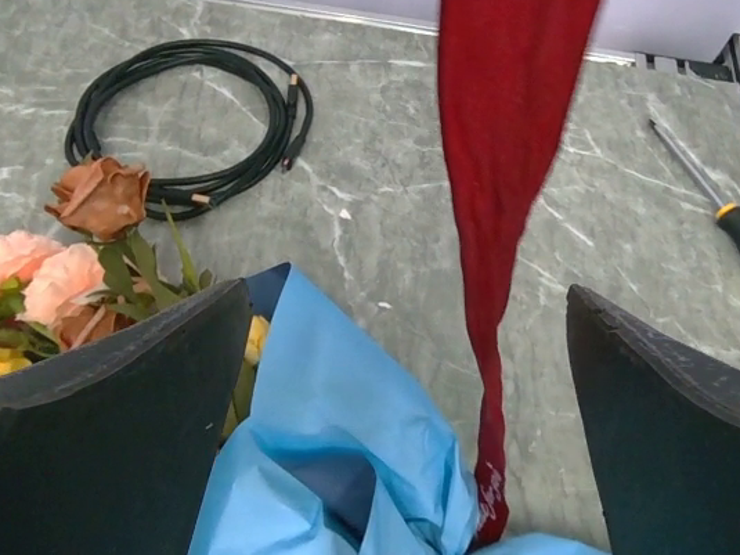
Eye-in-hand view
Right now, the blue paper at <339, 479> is 174 millimetres from the gripper tips.
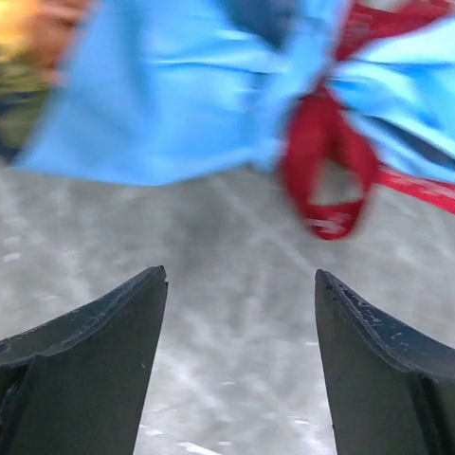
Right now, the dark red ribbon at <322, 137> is 120 millimetres from the gripper tips.
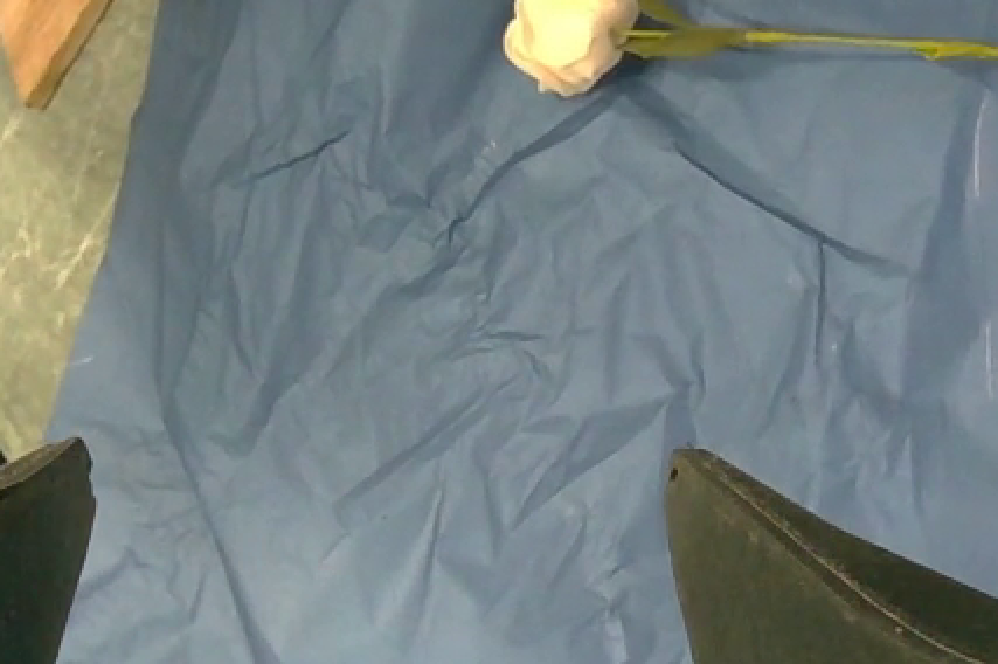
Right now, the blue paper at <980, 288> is 204 millimetres from the gripper tips.
